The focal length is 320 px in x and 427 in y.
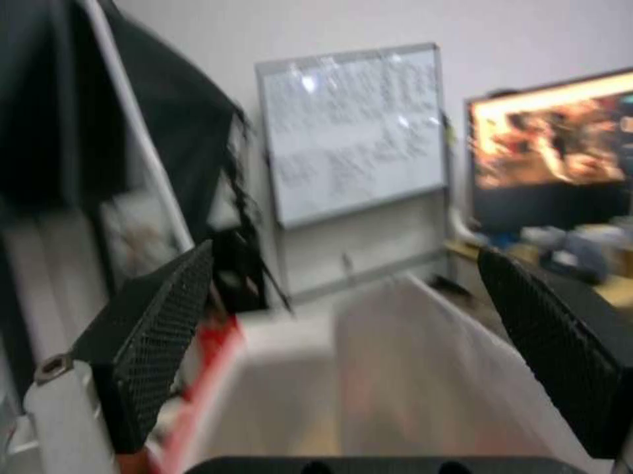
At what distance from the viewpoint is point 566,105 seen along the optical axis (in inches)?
40.32

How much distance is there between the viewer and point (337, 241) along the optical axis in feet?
9.088

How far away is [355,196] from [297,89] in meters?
0.746

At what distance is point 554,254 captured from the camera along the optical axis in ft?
3.553

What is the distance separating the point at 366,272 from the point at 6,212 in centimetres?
250.9

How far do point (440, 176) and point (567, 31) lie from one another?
5.373 feet

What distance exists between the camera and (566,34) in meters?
2.936

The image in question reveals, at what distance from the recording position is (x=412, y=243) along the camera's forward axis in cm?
300.9

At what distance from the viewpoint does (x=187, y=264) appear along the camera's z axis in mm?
102

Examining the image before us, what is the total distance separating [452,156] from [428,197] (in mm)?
373

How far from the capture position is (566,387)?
7.8 centimetres

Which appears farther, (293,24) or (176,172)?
(293,24)

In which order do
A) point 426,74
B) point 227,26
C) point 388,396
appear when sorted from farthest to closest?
1. point 426,74
2. point 227,26
3. point 388,396

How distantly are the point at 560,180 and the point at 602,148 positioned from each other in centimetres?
12.4

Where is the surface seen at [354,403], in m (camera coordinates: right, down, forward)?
(0.044, 0.154, 0.396)

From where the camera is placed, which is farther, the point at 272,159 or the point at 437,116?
the point at 437,116

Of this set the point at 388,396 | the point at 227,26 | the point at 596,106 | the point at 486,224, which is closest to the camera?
the point at 388,396

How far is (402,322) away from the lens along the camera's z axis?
0.382 meters

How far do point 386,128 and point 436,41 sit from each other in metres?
0.730

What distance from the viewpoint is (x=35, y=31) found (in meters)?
0.722

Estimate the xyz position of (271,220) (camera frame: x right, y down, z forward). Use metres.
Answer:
(-0.368, -0.105, 2.511)

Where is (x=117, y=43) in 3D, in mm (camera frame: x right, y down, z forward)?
(-611, -443, 964)

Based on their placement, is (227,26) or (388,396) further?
(227,26)
